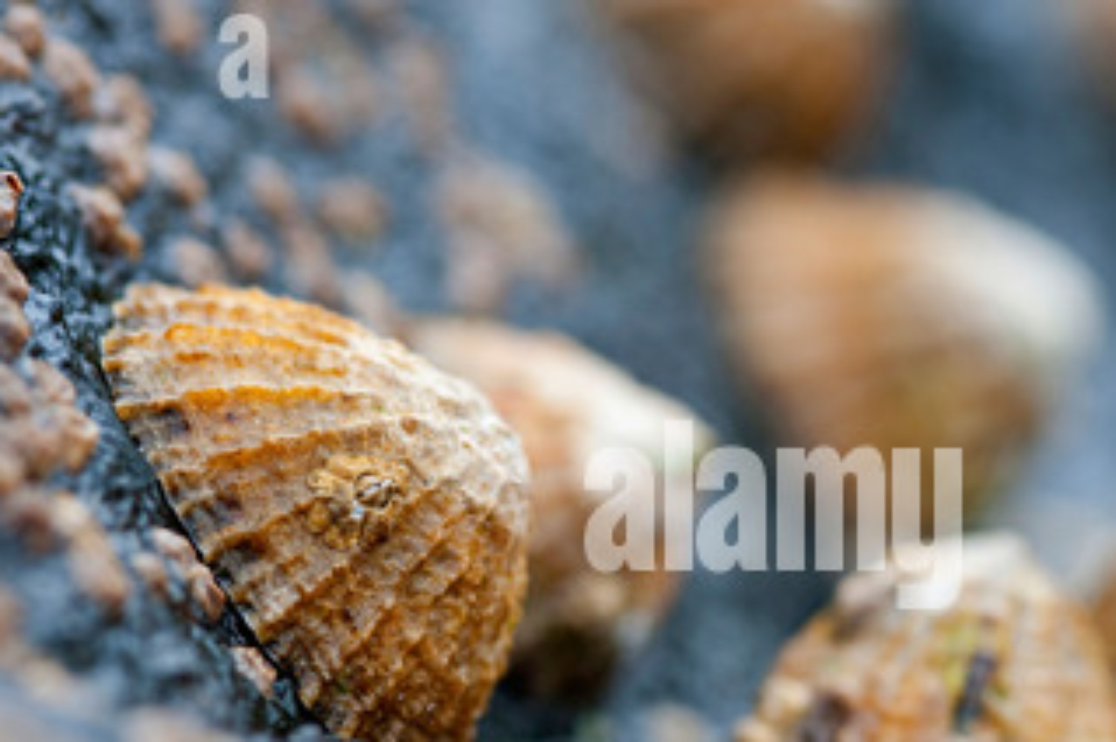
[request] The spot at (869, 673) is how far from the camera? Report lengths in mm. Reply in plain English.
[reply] The distance from the camera to the spot at (869, 673) is 170 mm.
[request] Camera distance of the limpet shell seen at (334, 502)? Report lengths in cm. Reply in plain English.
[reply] The limpet shell seen at (334, 502) has a depth from the camera of 14.2 cm.
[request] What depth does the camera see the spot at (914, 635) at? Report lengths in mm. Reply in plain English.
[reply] The spot at (914, 635) lies at roughly 172 mm from the camera.
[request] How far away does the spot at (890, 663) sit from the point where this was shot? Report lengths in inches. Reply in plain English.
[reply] Along the camera's viewing axis, the spot at (890, 663) is 6.7 in out.
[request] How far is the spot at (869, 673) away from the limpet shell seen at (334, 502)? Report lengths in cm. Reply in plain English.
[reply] The distance from the spot at (869, 673) to the limpet shell seen at (334, 502) is 4.8 cm.
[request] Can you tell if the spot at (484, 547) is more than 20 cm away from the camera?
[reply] no
